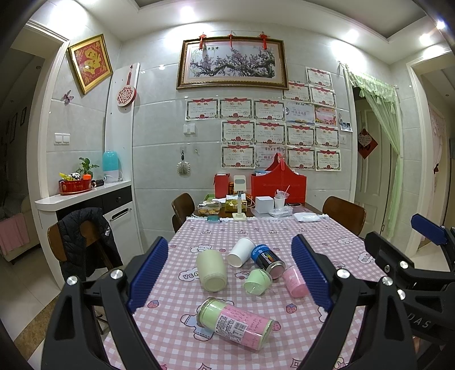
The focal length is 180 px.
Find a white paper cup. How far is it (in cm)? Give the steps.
Location: (241, 252)
Opposite edges: (233, 246), (249, 258)
Size in the image = √((249 - 233)² + (258 - 246)²) = 20 px
True size ≈ 6.2 cm
Depth = focal length · true size / size in the image = 180 · 6.2 / 20 = 55.8 cm
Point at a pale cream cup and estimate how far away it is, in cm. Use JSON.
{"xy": [212, 274], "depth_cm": 38.3}
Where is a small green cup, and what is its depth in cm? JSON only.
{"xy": [257, 281], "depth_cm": 37.1}
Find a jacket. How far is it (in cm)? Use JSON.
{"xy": [82, 242], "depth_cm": 65.5}
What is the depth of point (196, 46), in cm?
120.2
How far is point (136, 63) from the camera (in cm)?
121.6
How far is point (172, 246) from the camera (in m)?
0.62
